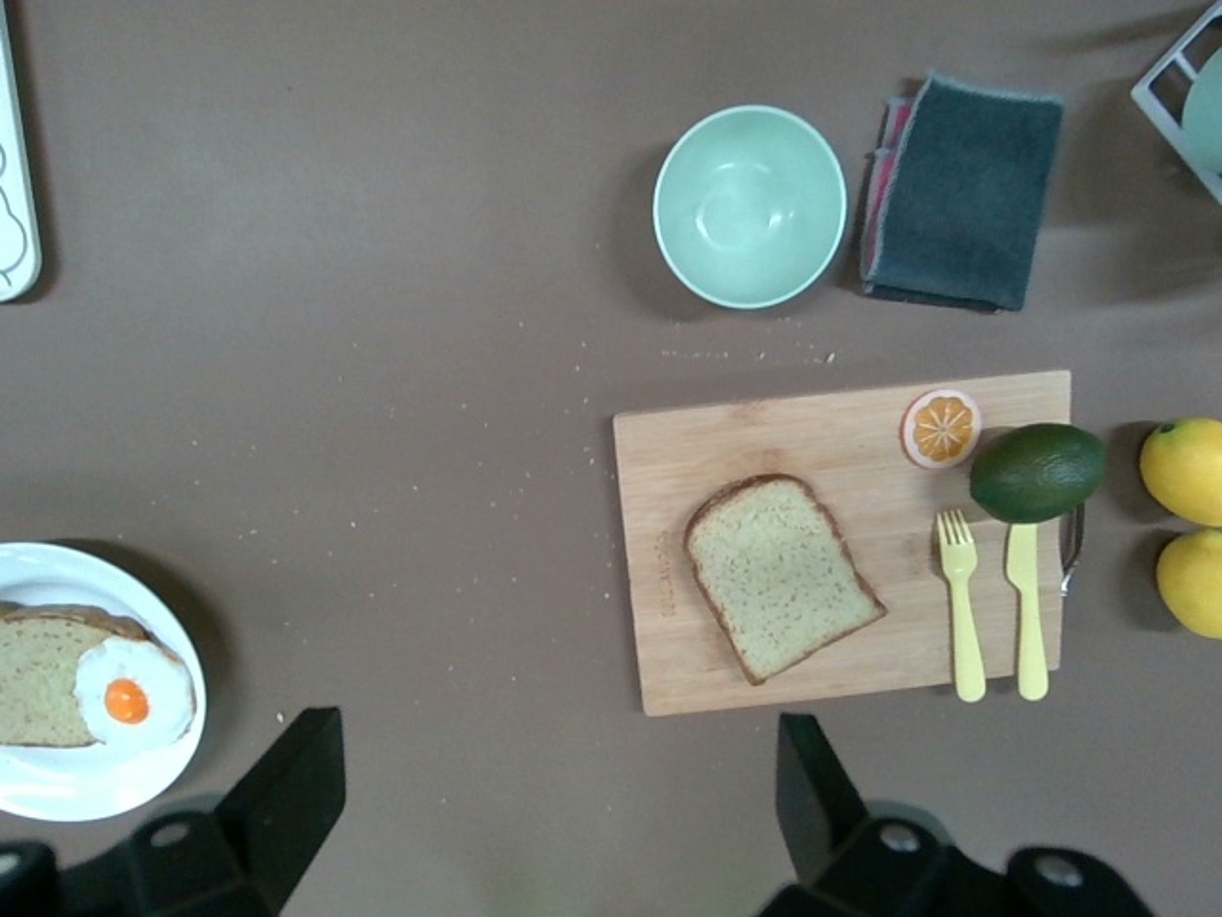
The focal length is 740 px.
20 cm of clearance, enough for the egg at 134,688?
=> yes
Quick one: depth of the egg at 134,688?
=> 53.1 cm
